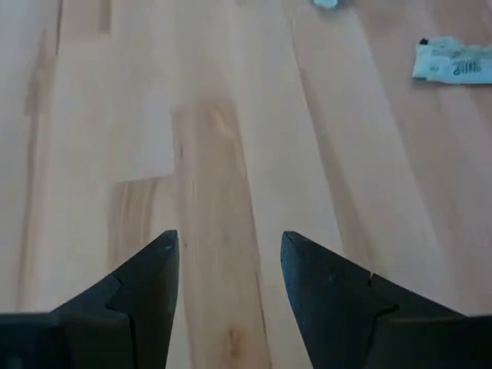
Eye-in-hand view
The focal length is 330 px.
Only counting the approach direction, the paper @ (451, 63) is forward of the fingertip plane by 11cm.
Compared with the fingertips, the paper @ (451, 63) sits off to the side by 14cm right.
